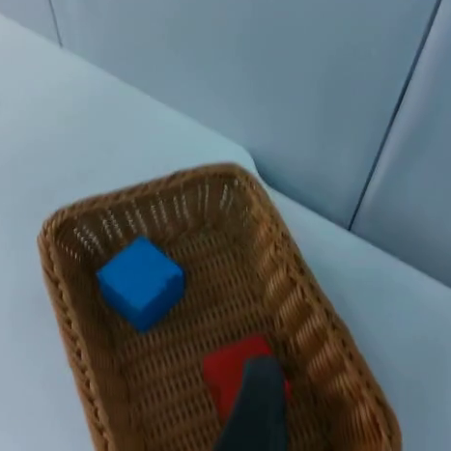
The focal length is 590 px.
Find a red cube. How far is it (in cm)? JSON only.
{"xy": [223, 364], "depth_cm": 42.7}
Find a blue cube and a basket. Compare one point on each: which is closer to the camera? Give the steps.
Blue cube: at (142, 282), depth: about 46.3 cm
Basket: at (211, 216), depth: about 54.7 cm
Depths: 46.3 < 54.7
Closer: blue cube
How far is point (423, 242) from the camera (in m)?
0.563
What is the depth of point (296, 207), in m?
0.586
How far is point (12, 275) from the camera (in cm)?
53.5
